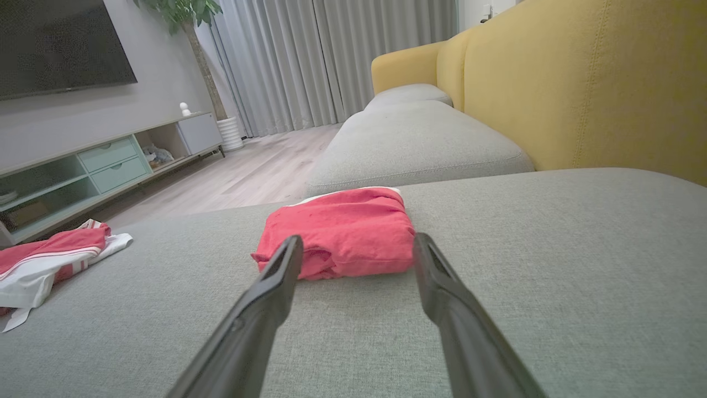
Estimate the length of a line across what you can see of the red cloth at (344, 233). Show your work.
Physical size ≈ 15.8 cm
Endpoints: (260, 241), (413, 227)
Apparent size = √((413 − 260)² + (241 − 227)²) = 154 px
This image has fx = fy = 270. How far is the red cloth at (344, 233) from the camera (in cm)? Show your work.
Depth = focal length × physical size / apparent size = 270 × 15.8 / 154 = 27.7 cm
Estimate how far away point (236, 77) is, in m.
3.61
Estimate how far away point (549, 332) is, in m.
0.18
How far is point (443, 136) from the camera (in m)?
0.74
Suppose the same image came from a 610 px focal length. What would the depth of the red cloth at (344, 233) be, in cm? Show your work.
Depth = focal length × physical size / apparent size = 610 × 15.8 / 154 = 62.6 cm
